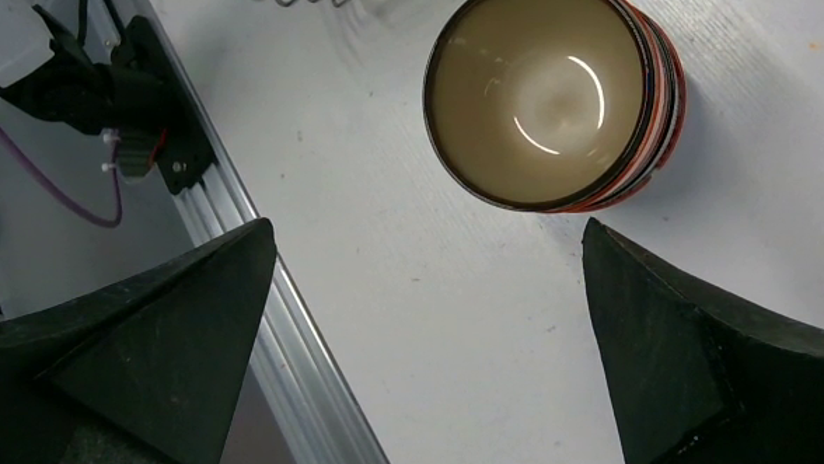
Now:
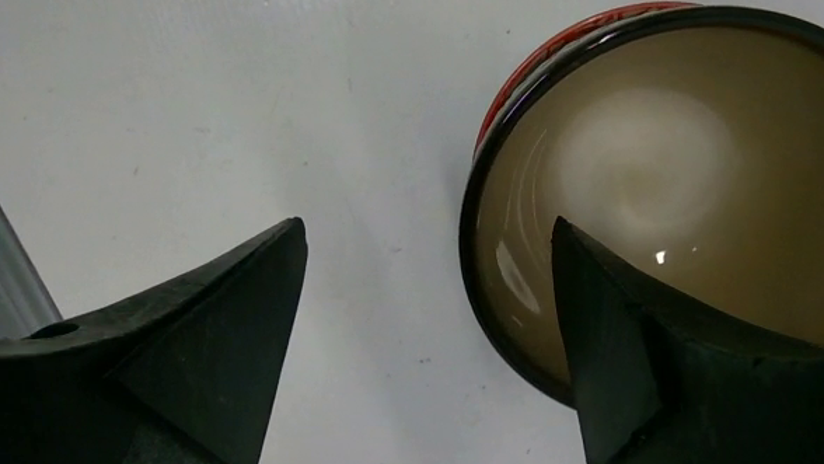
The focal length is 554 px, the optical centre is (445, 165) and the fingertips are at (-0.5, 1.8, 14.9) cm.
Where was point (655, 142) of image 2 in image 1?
[562, 78]
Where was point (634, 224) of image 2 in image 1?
[572, 130]
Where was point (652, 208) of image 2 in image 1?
[578, 116]
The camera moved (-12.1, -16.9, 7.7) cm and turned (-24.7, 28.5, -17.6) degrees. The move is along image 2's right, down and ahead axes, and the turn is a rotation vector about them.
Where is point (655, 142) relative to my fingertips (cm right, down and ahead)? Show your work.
In image 1: (562, 78)
Lens distortion: small
Corrected for the turn = (562, 78) rotated by (24.7, -28.5, 17.6) degrees = (344, -203)
Parallax in y = -203 - 142 = -345 px
Pixels from centre = -203 - 165 = -368 px
Depth = (focal length · move down - pixels from centre · move ahead) / parallax = (554 · (-16.9) - (-368) · 7.7) / (-345) = (-9362.6 - (-2833.6)) / (-345) = -6529 / (-345) = 18.9 cm
Right of the camera = (x - centre x) · depth / focal length = (655 - 445) · 18.9 / 554 = 7.2 cm
Down from the camera = (y - centre y) · depth / focal length = (142 - 165) · 18.9 / 554 = -0.8 cm
Offset = (right, down, depth) - fingertips = (7.2, -0.8, 18.9) - (-0.5, 1.8, 14.9) = (7.7, -2.6, 4.0) cm
Between the fingers? no
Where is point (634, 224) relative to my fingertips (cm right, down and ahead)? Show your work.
In image 1: (572, 130)
Lens distortion: small
Corrected for the turn = (572, 130) rotated by (24.7, -28.5, 17.6) degrees = (336, -134)
Parallax in y = -134 - 224 = -358 px
Pixels from centre = -134 - 165 = -299 px
Depth = (focal length · move down - pixels from centre · move ahead) / parallax = (554 · (-16.9) - (-299) · 7.7) / (-358) = (-9362.6 - (-2302.3)) / (-358) = -7060.3 / (-358) = 19.7 cm
Right of the camera = (x - centre x) · depth / focal length = (634 - 445) · 19.7 / 554 = 6.7 cm
Down from the camera = (y - centre y) · depth / focal length = (224 - 165) · 19.7 / 554 = 2.1 cm
Offset = (right, down, depth) - fingertips = (6.7, 2.1, 19.7) - (-0.5, 1.8, 14.9) = (7.2, 0.3, 4.8) cm
Between the fingers? no
